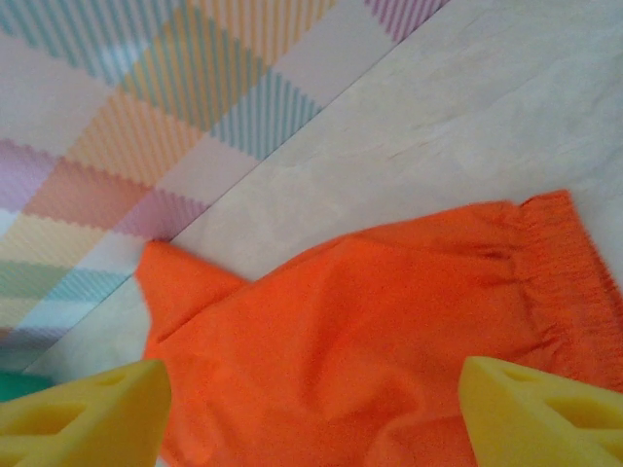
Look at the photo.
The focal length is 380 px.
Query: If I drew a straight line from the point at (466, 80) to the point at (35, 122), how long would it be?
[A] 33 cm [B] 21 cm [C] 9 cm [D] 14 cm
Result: [A]
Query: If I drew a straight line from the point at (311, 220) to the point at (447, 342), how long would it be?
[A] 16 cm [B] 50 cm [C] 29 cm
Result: [A]
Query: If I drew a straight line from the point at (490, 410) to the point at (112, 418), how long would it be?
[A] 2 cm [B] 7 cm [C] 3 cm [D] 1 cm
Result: [B]
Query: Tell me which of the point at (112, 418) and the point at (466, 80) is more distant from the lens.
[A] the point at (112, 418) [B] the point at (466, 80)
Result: [B]
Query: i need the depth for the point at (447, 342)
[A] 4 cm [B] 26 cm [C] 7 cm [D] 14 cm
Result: [B]
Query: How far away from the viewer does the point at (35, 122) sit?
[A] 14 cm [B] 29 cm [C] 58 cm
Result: [B]
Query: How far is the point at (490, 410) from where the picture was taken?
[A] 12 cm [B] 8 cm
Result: [B]
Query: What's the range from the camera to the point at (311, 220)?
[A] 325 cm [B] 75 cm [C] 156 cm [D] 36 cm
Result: [D]
